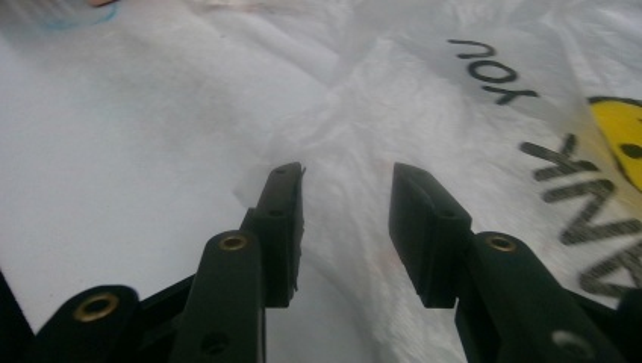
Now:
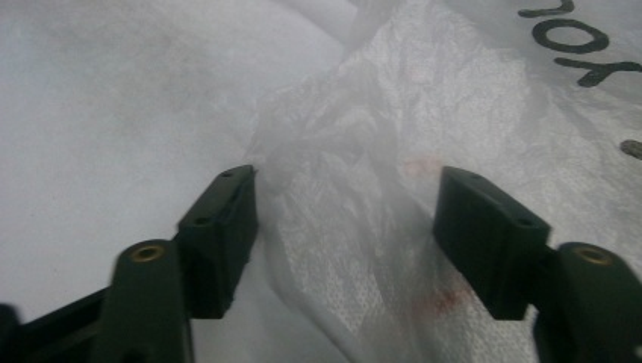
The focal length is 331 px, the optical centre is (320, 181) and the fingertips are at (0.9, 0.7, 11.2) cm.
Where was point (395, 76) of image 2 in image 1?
[369, 100]
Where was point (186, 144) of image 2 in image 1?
[217, 156]
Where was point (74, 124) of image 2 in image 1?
[133, 143]
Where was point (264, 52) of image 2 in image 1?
[271, 91]
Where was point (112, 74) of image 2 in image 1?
[158, 108]
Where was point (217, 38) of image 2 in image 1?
[235, 81]
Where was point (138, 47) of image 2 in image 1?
[176, 88]
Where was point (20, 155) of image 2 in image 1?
[95, 165]
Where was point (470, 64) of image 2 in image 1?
[421, 90]
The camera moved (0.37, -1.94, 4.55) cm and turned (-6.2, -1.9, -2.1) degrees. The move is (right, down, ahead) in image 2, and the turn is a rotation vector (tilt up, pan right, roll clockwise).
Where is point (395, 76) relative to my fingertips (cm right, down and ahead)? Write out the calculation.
In image 1: (369, 100)
Lens distortion: small, but the parallax is too slight for a reliable depth
Depth ≈ 13.6 cm
Right of the camera = (x - centre x) · depth / focal length = (395 - 320) · 13.6 / 331 = 3.1 cm
Down from the camera = (y - centre y) · depth / focal length = (76 - 181) · 13.6 / 331 = -4.3 cm
Offset = (right, down, depth) - fingertips = (3.1, -4.3, 13.6) - (0.9, 0.7, 11.2) = (2.2, -5.0, 2.4) cm
Would closing now pinch that exact spot? no
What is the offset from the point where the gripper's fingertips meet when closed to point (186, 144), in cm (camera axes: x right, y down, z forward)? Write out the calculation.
In image 1: (217, 156)
Lens distortion: small
Corrected for the turn = (217, 156) rotated by (6.2, 1.9, 2.1) degrees = (229, 116)
Shift in x = 229 - 186 = 43 px
Pixels from centre = 229 - 320 = -91 px
Depth = (focal length · move right - pixels from centre · move ahead) / shift = (331 · 0.37 - (-91) · 4.55) / 43 = (122.47 - (-414.05)) / 43 = 536.52 / 43 = 12.5 cm
Right of the camera = (x - centre x) · depth / focal length = (186 - 320) · 12.5 / 331 = -5.1 cm
Down from the camera = (y - centre y) · depth / focal length = (144 - 181) · 12.5 / 331 = -1.4 cm
Offset = (right, down, depth) - fingertips = (-5.1, -1.4, 12.5) - (0.9, 0.7, 11.2) = (-6.0, -2.1, 1.3) cm
Would closing now pinch that exact spot? no
